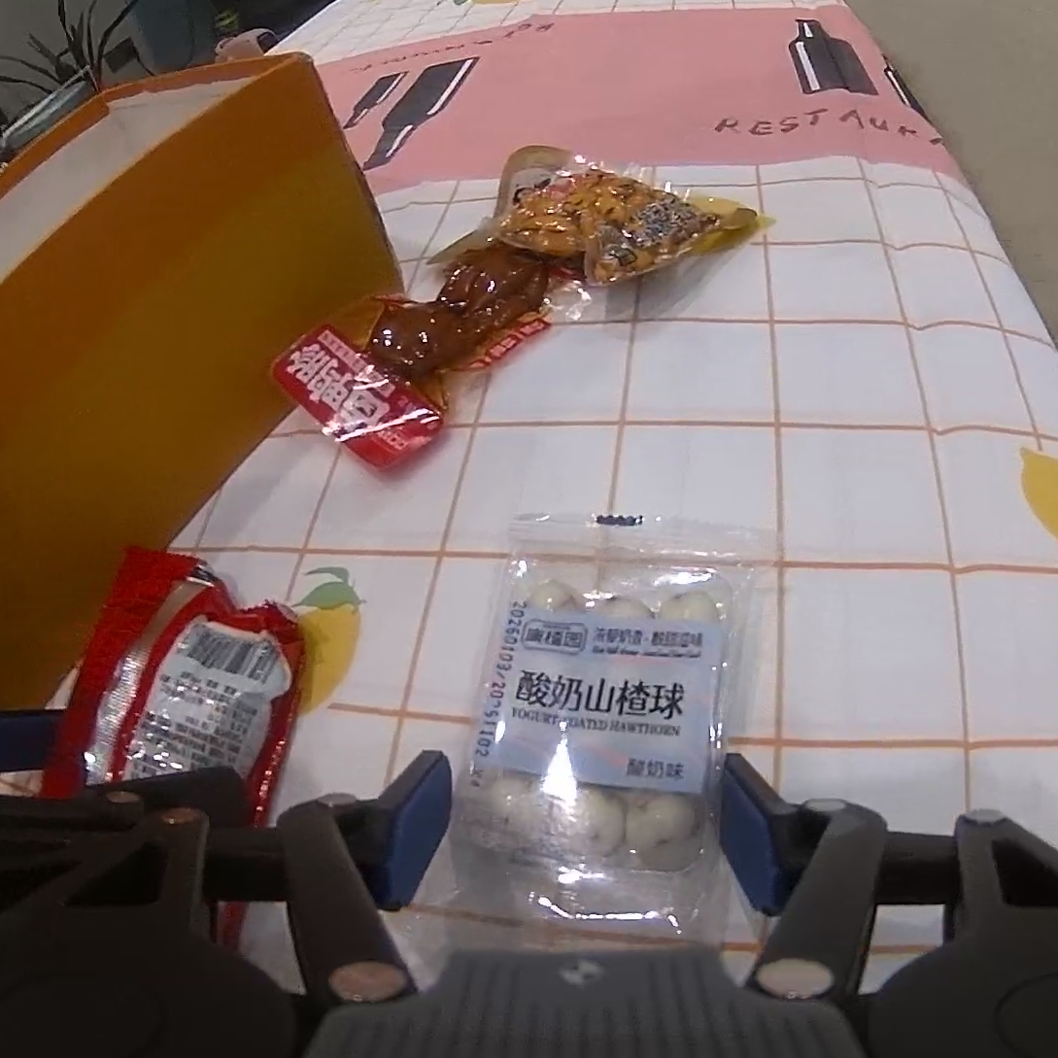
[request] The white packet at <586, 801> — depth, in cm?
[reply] 14.6 centimeters
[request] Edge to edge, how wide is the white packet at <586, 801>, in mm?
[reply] 53 millimeters
